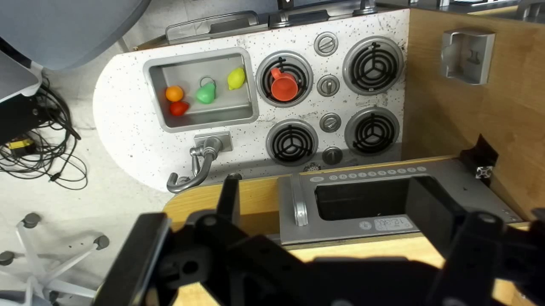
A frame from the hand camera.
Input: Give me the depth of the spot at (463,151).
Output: approximately 19.8 inches
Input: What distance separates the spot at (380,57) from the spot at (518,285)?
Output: approximately 25.4 inches
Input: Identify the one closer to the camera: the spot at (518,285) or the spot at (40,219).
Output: the spot at (518,285)
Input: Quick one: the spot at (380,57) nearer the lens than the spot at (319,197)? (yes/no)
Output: no
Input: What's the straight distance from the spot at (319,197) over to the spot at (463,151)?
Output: approximately 9.6 inches
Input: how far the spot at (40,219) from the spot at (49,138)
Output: approximately 19.8 inches
